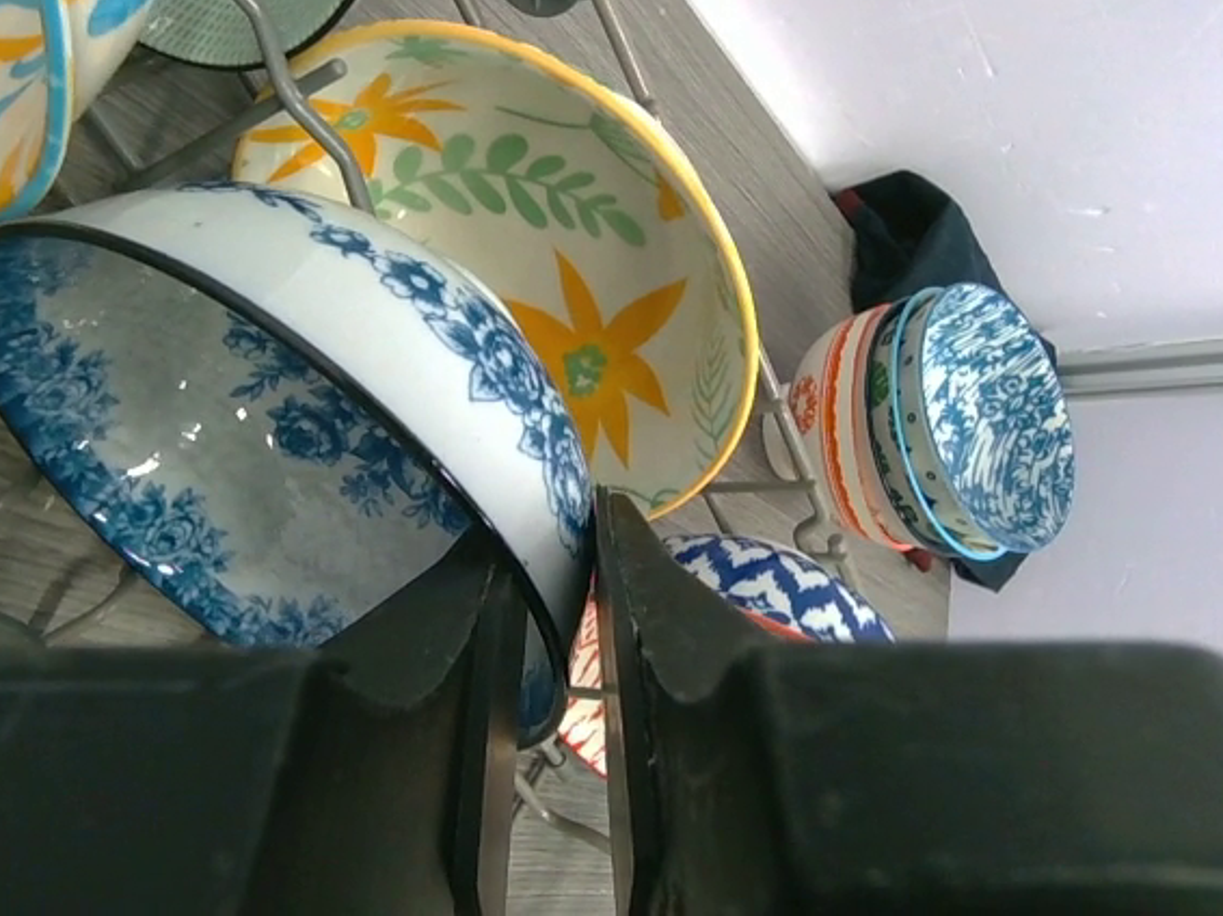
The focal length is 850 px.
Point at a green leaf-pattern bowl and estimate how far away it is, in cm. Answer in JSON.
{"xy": [498, 154], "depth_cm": 20.2}
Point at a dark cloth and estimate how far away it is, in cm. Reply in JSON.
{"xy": [915, 236], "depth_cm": 49.8}
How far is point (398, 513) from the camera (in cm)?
18.6
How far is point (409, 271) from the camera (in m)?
0.117
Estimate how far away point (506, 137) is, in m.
0.198
